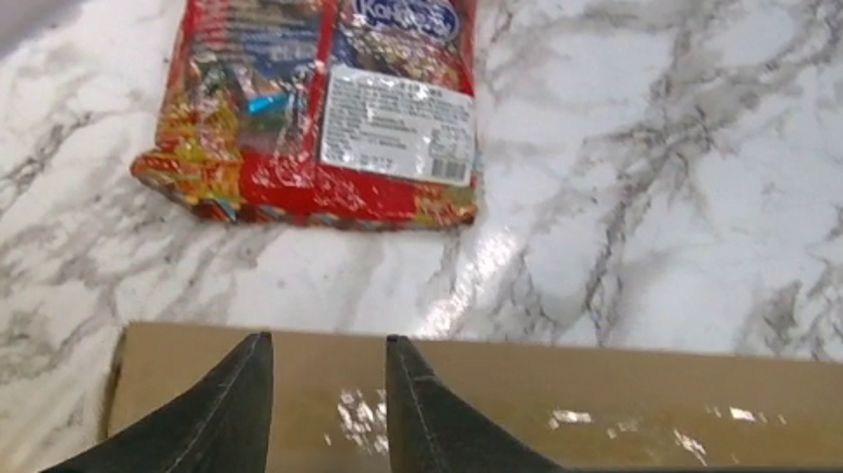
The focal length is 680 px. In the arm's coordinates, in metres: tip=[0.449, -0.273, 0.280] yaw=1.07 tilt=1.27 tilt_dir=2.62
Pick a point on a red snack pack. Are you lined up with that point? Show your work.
Red snack pack: pixel (319, 101)
Where the gripper would land if lowered straight down: (325, 408)
Gap right in the picture ≈ -0.007 m
Gap up in the picture ≈ 0.212 m
Picture right, in the arm's axes = (cos(yaw), sin(yaw)) = (cos(1.07), sin(1.07)) = (0.480, 0.877)
Picture up, in the arm's axes = (-sin(yaw), cos(yaw)) = (-0.877, 0.480)
Move = gap right × picture right + gap up × picture up = -0.007 × (0.480, 0.877) + 0.212 × (-0.877, 0.480) = (-0.189, 0.096) m
Goal = tip + move = (0.449, -0.273) + (-0.189, 0.096) = (0.260, -0.177) m
Distance to move = √((-0.189)² + 0.096²) = 0.212 m
Lined up (within 0.02 m)? 0.212 ≥ 0.02, so no
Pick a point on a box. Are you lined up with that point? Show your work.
Box: pixel (586, 406)
Where the gripper would land if lowered straight down: (325, 408)
Gap right in the picture ≈ 0.082 m
Gap up in the picture ≈ 0.002 m
Picture right, in the arm's axes = (cos(yaw), sin(yaw)) = (cos(1.07), sin(1.07)) = (0.480, 0.877)
Picture up, in the arm's axes = (-sin(yaw), cos(yaw)) = (-0.877, 0.480)
Move = gap right × picture right + gap up × picture up = 0.082 × (0.480, 0.877) + 0.002 × (-0.877, 0.480) = (0.038, 0.073) m
Goal = tip + move = (0.449, -0.273) + (0.038, 0.073) = (0.487, -0.200) m
Distance to move = √(0.038² + 0.073²) = 0.082 m
Lined up (within 0.02 m)? 0.082 ≥ 0.02, so no
